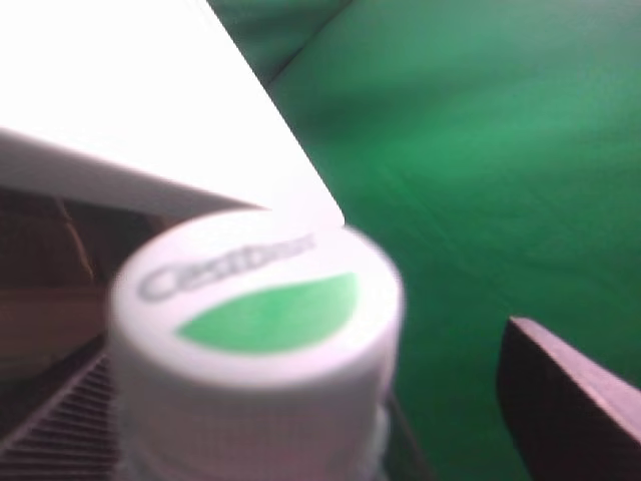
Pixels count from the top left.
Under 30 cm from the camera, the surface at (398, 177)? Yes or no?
No

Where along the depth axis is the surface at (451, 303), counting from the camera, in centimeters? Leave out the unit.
44.9

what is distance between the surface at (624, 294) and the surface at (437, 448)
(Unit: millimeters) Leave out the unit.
212

